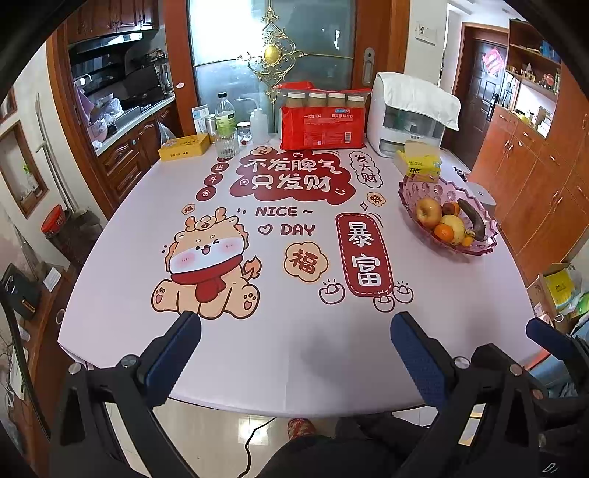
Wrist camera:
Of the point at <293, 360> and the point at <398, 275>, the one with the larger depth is the point at <398, 275>.
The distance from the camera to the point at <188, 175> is 62.1 cm.
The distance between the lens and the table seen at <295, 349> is 31.3 cm.
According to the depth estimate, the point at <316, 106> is 59.0 cm from the camera.
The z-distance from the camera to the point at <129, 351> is 28.9 cm.
